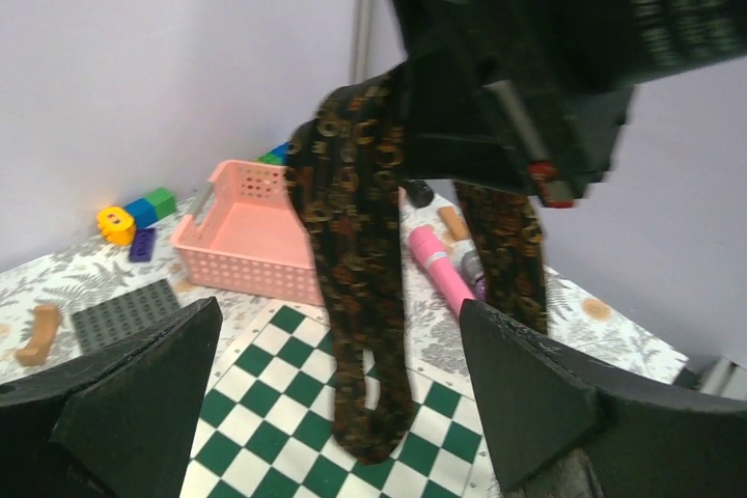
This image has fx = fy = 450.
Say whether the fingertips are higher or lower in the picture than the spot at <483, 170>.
Lower.

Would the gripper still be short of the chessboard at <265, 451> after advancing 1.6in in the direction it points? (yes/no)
Yes.

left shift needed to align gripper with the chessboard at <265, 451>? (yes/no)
Yes.

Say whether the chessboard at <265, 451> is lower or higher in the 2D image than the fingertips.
Lower.

